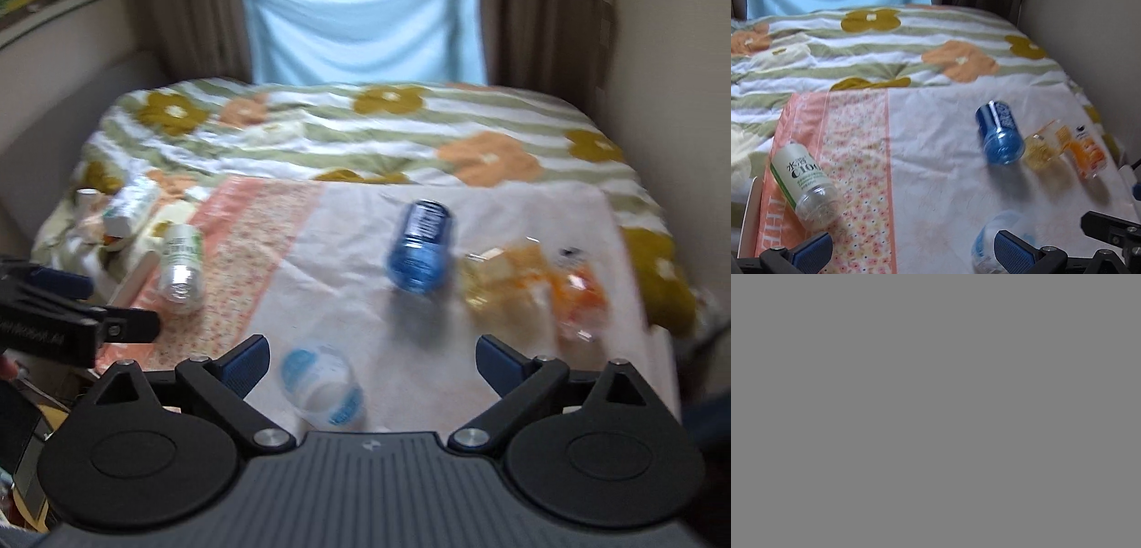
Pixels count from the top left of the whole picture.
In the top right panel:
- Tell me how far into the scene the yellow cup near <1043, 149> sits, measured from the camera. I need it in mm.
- ~359 millimetres
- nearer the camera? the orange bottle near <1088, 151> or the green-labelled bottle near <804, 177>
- the green-labelled bottle
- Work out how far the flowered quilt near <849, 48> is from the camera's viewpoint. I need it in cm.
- ~86.1 centimetres
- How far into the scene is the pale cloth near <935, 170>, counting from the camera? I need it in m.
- ~0.378 metres
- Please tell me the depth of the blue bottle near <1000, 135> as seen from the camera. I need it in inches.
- ~13.9 inches
